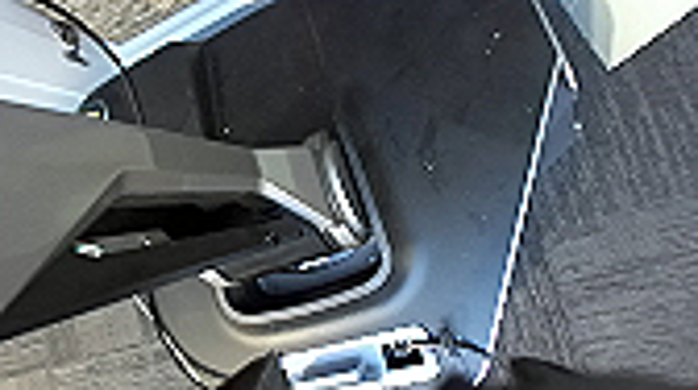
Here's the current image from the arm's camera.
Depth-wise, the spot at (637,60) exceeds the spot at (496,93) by 201 mm.
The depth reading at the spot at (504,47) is 378 mm.
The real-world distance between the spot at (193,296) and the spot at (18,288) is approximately 392 mm.
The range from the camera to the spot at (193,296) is 475 mm.
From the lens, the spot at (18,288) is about 108 mm away.
